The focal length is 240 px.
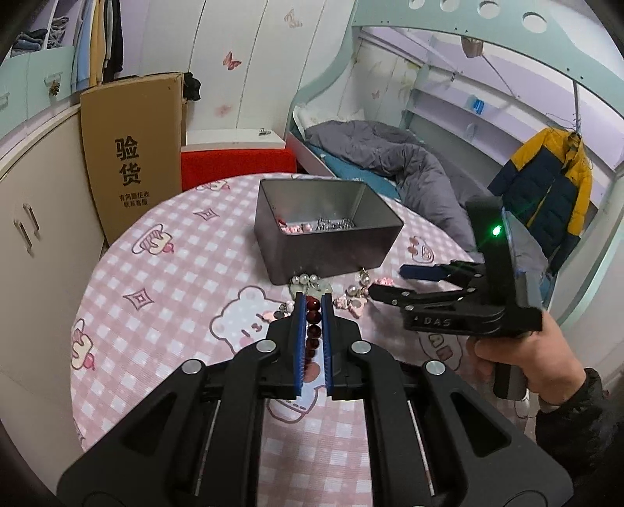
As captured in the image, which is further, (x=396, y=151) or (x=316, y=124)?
(x=316, y=124)

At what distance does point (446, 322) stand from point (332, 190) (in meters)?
0.20

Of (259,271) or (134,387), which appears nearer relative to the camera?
(134,387)

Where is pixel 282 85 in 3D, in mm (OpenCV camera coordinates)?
(-221, -1081, 1421)

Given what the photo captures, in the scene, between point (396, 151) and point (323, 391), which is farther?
point (396, 151)

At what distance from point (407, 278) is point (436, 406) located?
9.74 inches

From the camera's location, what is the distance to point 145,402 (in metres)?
0.04

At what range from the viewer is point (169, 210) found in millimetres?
272

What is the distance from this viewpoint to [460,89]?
1.43m

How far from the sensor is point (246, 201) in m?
0.33

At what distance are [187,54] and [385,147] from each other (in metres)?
1.36

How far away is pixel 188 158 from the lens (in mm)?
1150

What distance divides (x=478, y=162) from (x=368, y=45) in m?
1.24

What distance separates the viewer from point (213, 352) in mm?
165

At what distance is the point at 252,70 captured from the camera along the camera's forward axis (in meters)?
1.26

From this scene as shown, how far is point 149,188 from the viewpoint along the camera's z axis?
2.795 feet

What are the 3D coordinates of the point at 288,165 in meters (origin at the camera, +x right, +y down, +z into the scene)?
(-0.165, -0.490, 1.505)
